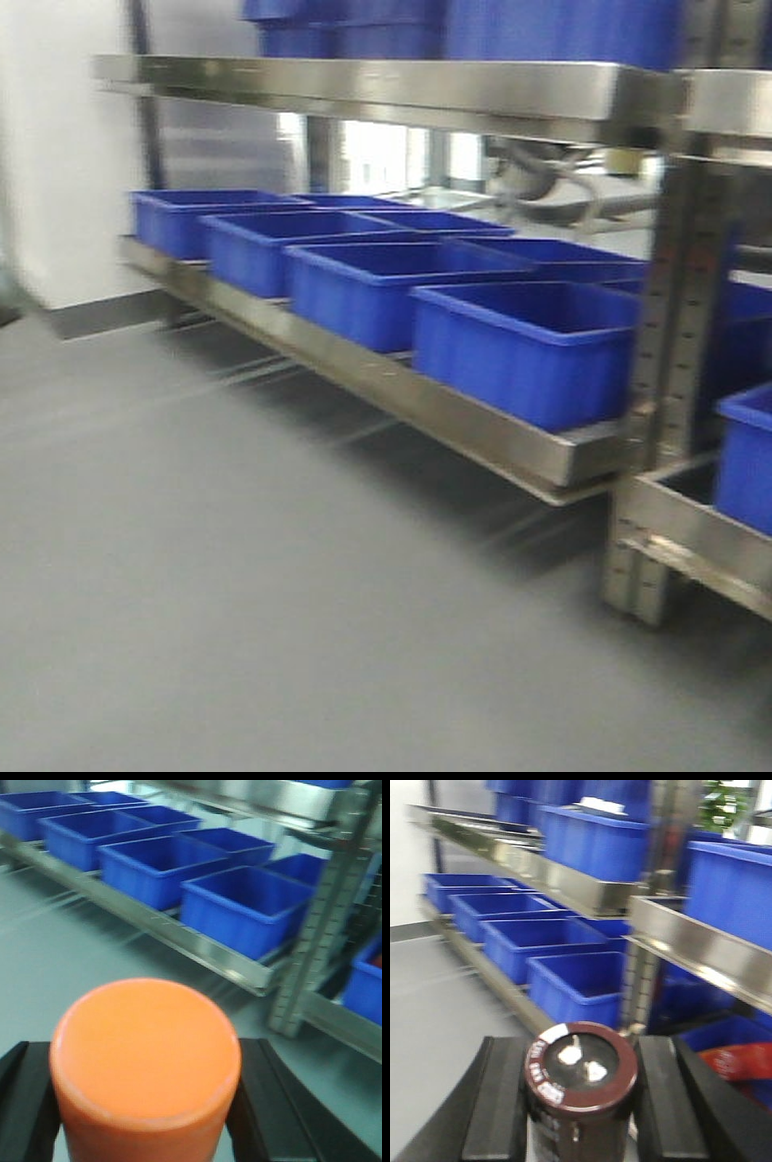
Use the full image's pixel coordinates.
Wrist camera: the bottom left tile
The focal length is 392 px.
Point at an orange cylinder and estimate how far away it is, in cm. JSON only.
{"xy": [146, 1050], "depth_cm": 10.4}
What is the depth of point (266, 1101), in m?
0.10
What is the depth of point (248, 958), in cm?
131.5
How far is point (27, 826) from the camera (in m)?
1.98
